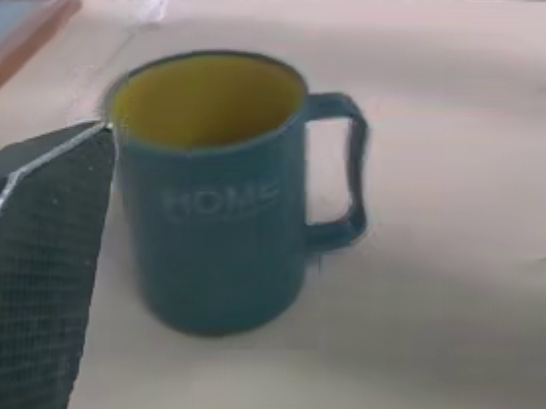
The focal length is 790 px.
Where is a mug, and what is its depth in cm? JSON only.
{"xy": [214, 249], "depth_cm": 31.2}
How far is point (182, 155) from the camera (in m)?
0.288
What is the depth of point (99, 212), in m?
0.094
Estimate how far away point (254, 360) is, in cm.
32.6
